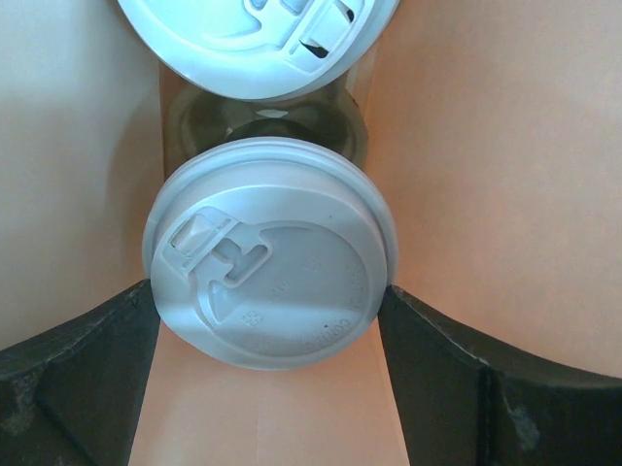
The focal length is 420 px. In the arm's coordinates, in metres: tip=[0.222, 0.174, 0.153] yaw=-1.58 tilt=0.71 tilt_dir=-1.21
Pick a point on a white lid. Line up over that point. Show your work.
White lid: at (268, 245)
Going straight down, the gripper lands at: (268, 289)
Gap right in the picture ≈ -0.004 m
Gap up in the picture ≈ 0.026 m
Picture right, in the arm's axes = (cos(yaw), sin(yaw)) = (cos(-1.58), sin(-1.58)) = (-0.009, -1.000)
Picture up, in the arm's axes = (-sin(yaw), cos(yaw)) = (1.000, -0.009)
Move = gap right × picture right + gap up × picture up = -0.004 × (-0.009, -1.000) + 0.026 × (1.000, -0.009) = (0.026, 0.004) m
Goal = tip + move = (0.222, 0.174) + (0.026, 0.004) = (0.248, 0.178) m
Length of the move = √(0.026² + 0.004²) = 0.026 m
Lined up to begin with (within 0.02 m)? 0.026 ≥ 0.02, so no
